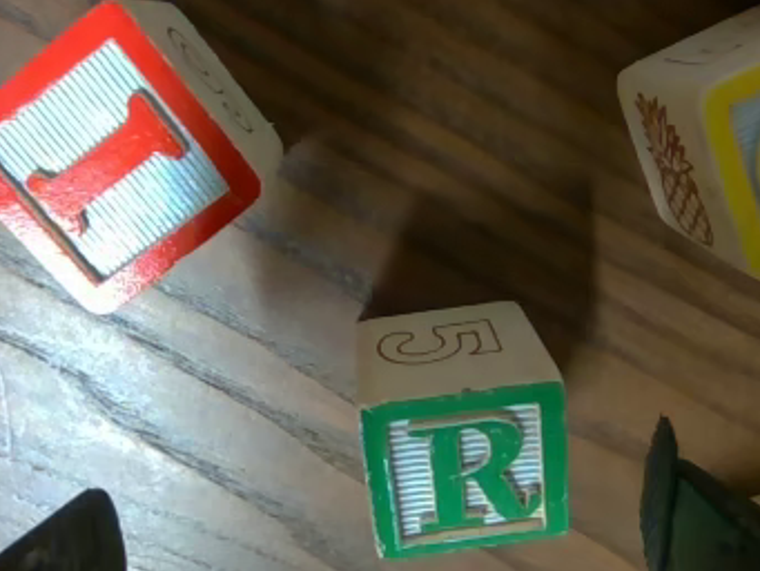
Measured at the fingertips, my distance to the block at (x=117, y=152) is six centimetres.
